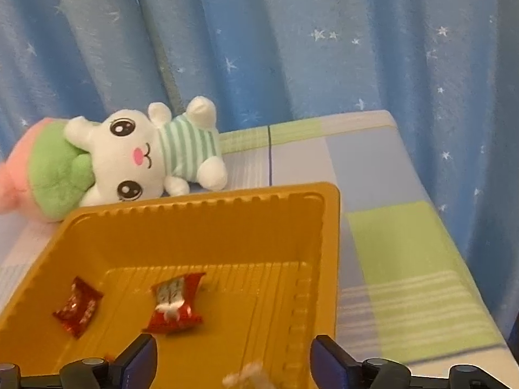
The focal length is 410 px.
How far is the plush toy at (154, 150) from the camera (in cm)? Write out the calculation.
Real size: about 15.3 cm
Endpoints: (92, 158), (218, 142)
Size in pixels = sqrt((218 - 92)^2 + (158 - 142)^2) = 127 px
Distance from the camera = focal length * real size / size in pixels = 410 * 15.3 / 127 = 49.4 cm
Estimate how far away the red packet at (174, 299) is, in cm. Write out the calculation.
Real size: about 4.6 cm
Endpoints: (173, 332), (175, 277)
Size in pixels = sqrt((175 - 173)^2 + (332 - 277)^2) = 55 px
Distance from the camera = focal length * real size / size in pixels = 410 * 4.6 / 55 = 34.3 cm
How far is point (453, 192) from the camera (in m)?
0.75
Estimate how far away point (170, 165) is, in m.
0.47
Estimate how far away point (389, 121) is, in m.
0.51
